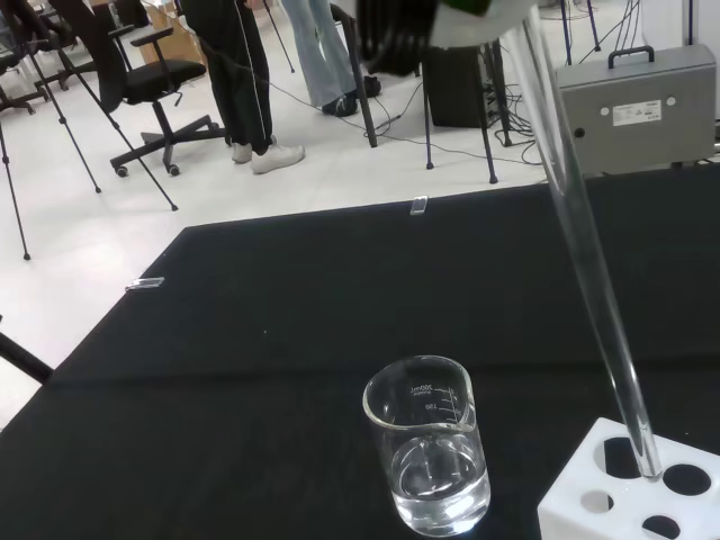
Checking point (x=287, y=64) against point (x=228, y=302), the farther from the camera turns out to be point (x=287, y=64).
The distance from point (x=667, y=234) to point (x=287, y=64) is four hundred fifty-nine centimetres.
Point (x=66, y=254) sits two hundred ninety-two centimetres from the camera.
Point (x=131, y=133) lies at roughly four hundred twenty centimetres from the camera.
